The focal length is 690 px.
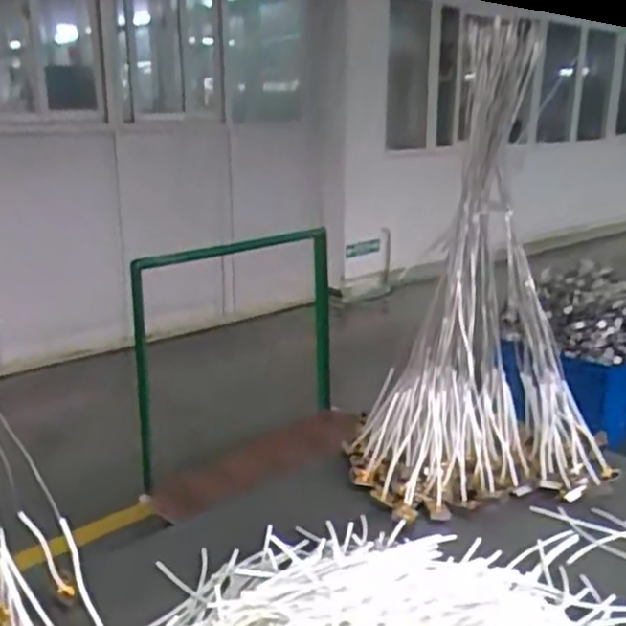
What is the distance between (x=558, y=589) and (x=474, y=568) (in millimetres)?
116

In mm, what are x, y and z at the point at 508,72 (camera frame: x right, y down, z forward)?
(222, -274, 789)

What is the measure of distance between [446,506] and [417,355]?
0.223 metres

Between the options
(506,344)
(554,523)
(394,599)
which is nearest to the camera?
(394,599)

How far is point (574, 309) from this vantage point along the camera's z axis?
8.784 ft

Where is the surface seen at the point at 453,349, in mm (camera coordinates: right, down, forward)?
(196, 52, 971)

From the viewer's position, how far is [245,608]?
26.00 inches

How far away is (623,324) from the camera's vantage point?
8.536 ft

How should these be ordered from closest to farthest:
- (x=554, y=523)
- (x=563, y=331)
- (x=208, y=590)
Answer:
(x=208, y=590) → (x=554, y=523) → (x=563, y=331)

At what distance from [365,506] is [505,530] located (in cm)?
19.4

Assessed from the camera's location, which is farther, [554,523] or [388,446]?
[388,446]

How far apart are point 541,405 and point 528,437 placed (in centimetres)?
11.1

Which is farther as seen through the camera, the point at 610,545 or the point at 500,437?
the point at 500,437

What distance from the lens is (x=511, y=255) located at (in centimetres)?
90.2

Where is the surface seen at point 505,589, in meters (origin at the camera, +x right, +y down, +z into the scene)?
(0.197, 0.283, 0.711)

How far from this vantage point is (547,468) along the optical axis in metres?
0.972

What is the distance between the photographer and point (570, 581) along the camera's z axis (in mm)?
771

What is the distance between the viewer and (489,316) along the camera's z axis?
3.194 ft

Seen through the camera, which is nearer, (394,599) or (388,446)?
(394,599)

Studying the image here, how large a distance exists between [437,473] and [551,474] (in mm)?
158

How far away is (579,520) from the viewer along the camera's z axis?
88.3cm

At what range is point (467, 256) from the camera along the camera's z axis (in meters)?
0.868

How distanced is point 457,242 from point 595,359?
6.396ft
